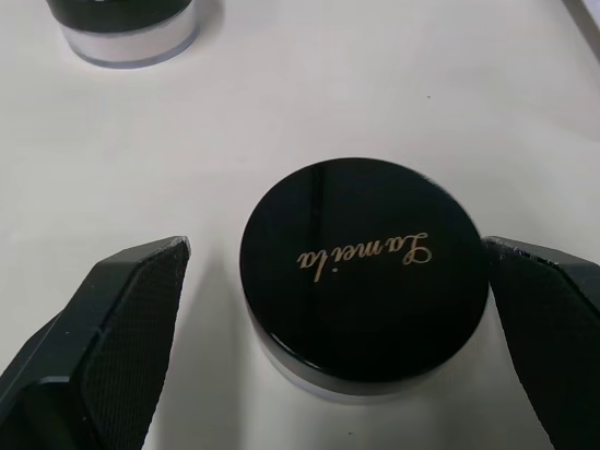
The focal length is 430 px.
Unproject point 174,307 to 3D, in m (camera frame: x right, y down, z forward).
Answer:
(-0.026, 0.017, 0.088)

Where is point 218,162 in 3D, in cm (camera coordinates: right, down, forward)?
(-2.7, -2.1, 14.2)

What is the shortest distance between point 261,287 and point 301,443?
41 mm

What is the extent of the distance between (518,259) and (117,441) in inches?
3.02

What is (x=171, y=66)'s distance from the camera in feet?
0.537

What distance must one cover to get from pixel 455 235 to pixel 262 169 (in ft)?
0.228

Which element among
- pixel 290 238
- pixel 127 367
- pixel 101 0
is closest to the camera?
pixel 127 367

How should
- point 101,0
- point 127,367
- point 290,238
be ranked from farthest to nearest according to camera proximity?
point 101,0 → point 290,238 → point 127,367

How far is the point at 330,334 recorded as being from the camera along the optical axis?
80 millimetres

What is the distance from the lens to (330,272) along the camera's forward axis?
8.6 cm

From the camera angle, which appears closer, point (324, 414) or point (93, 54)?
point (324, 414)

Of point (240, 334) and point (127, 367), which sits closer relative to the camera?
point (127, 367)

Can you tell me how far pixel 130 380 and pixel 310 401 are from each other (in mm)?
50

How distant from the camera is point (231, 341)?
11.0 cm

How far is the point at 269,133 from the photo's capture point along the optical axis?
0.149 meters

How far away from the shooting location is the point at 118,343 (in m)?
0.063

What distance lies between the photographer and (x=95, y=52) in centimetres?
15.5

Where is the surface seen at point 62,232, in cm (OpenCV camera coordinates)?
(-7.0, 0.2, 12.6)

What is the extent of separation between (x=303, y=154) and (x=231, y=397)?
78 mm

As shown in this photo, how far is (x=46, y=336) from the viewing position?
0.059 meters

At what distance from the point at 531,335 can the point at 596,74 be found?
0.444ft

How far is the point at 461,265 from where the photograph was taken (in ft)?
0.289

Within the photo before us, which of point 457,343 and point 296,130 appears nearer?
point 457,343
